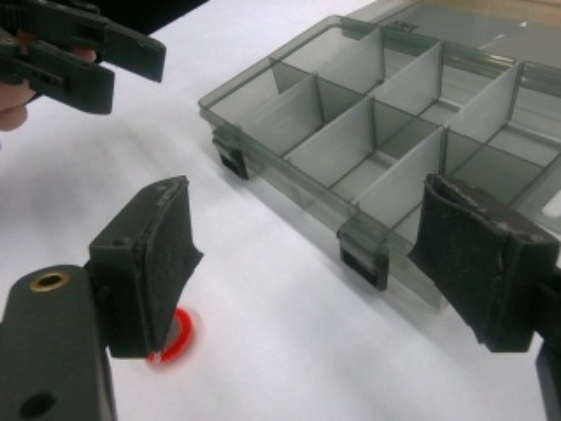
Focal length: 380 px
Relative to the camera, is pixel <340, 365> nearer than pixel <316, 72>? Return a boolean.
true
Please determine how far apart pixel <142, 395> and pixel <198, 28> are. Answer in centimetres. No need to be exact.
The segment joining pixel <142, 395> and pixel <198, 28> has a length of 41 cm.
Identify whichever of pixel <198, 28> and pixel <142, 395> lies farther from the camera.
Between pixel <198, 28> and pixel <142, 395>, the greater distance from the camera belongs to pixel <198, 28>.
